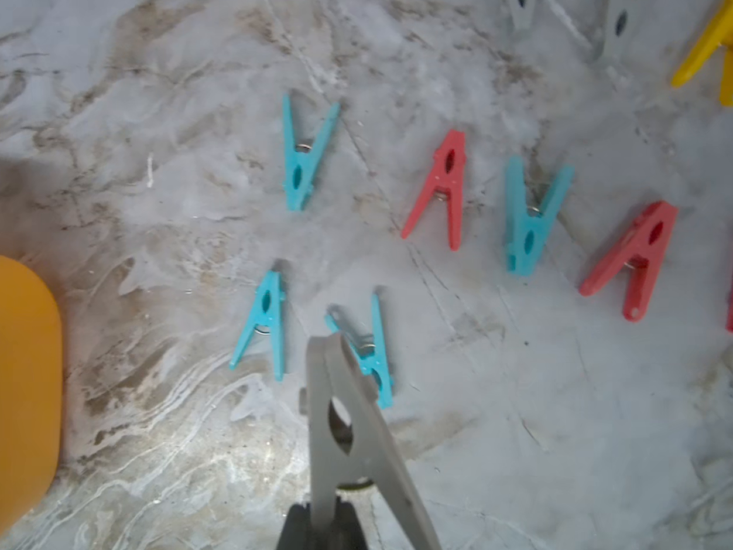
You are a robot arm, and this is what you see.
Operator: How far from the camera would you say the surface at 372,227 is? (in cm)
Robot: 22.0 cm
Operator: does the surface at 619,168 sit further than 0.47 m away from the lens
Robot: No
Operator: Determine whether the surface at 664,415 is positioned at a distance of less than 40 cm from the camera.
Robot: Yes
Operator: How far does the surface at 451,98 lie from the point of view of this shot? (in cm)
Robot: 22.1 cm
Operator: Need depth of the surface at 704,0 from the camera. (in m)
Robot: 0.226 m
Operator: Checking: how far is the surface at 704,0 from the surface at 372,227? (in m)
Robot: 0.195 m
